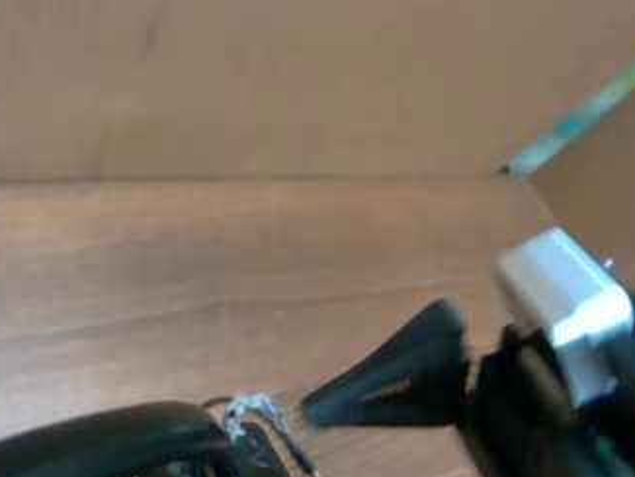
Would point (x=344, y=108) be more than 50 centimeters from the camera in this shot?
Yes
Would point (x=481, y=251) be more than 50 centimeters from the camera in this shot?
Yes
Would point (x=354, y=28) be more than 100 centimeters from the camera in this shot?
No
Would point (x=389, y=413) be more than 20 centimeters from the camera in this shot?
Yes
